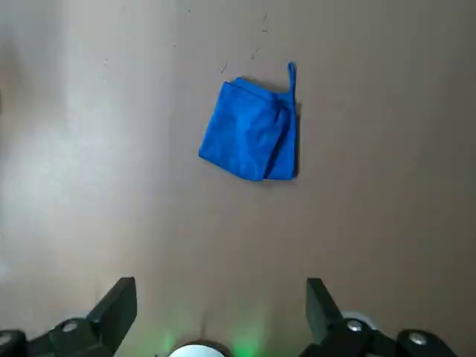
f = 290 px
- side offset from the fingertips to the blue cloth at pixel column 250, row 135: Right 26 millimetres
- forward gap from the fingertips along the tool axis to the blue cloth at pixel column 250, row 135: 325 millimetres
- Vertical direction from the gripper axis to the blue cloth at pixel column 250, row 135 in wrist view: Up
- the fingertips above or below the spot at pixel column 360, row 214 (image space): Below
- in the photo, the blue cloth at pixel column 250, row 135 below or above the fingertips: Above
